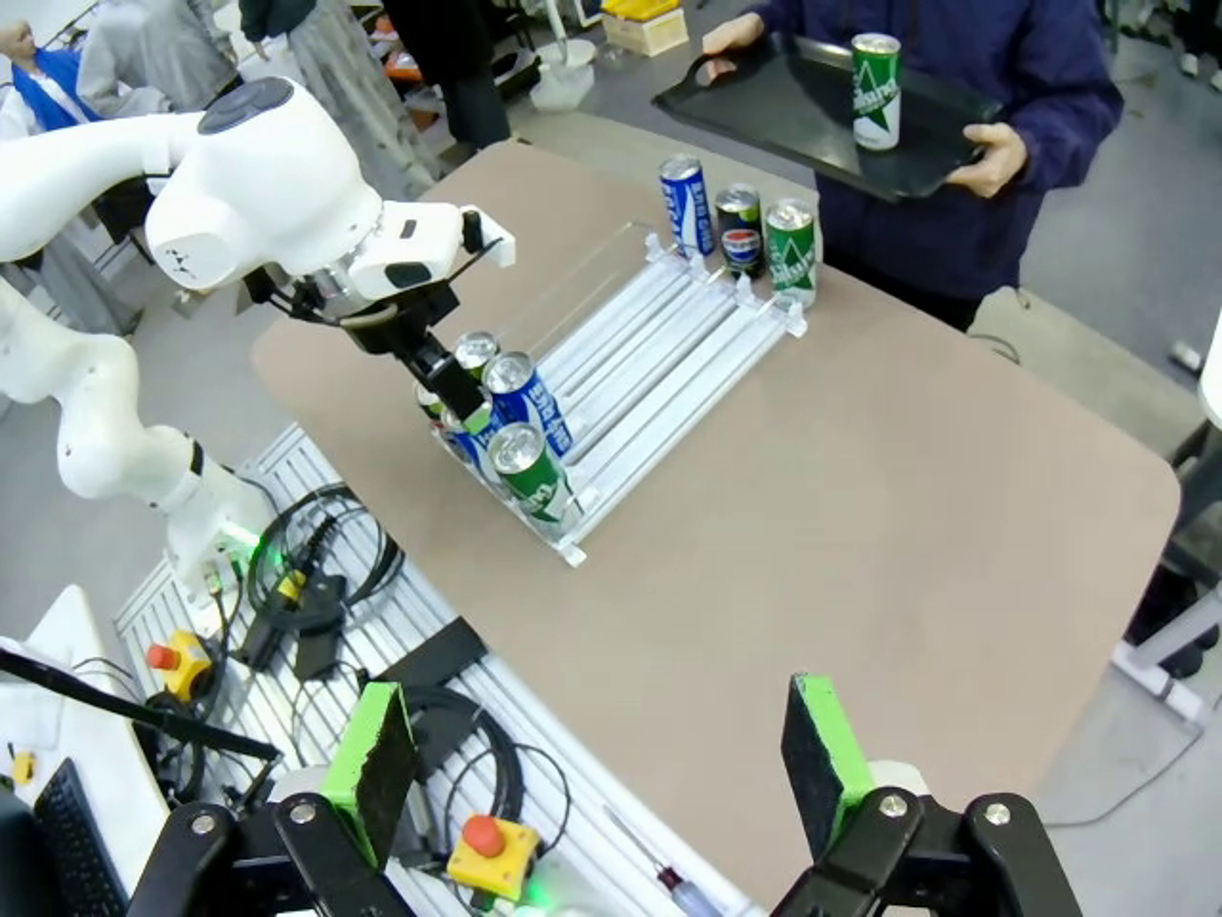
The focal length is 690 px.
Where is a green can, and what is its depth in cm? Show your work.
Position in the image: (524, 463)
Opposite edges: (509, 488), (556, 462)
Apparent size = √((556 − 509)² + (488 − 462)²) = 54 px
True size ≈ 4.7 cm
Distance from the camera = focal length × true size ÷ apparent size = 690 × 4.7 ÷ 54 = 60.1 cm
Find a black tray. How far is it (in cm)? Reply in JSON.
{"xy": [783, 104], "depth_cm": 71.3}
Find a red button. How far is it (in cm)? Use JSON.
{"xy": [482, 831], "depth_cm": 62.3}
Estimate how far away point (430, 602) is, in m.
0.885
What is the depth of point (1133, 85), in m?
2.190
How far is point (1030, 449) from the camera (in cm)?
62.6
